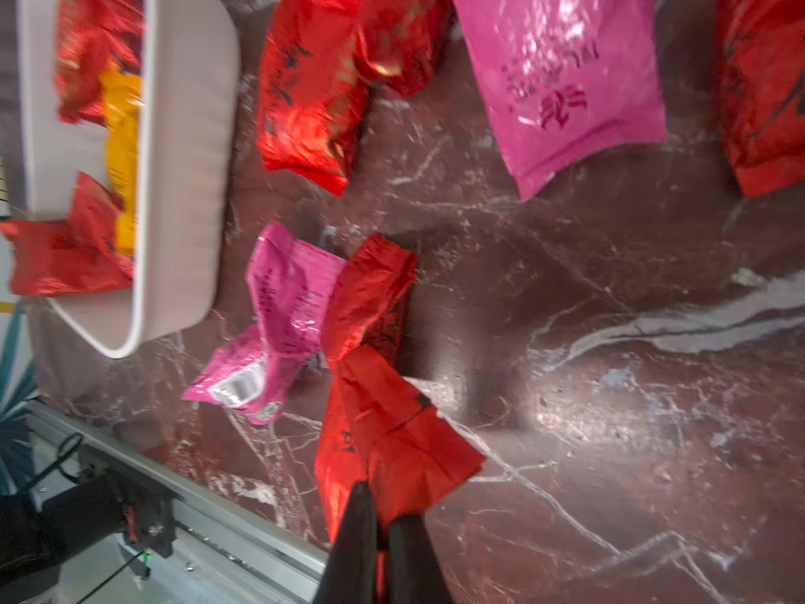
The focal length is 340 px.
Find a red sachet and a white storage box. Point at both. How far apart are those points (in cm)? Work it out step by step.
Red sachet: pixel (313, 90), depth ≈ 17.4 cm
White storage box: pixel (190, 52), depth ≈ 19.3 cm
Offset across the image ≈ 7.9 cm
Depth offset = 19.3 − 17.4 = 1.9 cm
Total distance = √(offset across the image² + depth offset²) = √(7.9² + 1.9²) = 8.1 cm
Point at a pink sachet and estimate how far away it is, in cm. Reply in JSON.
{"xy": [562, 56], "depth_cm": 11.6}
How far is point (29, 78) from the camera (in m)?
0.249
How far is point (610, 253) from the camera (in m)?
0.145
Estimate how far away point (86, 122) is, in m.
0.276
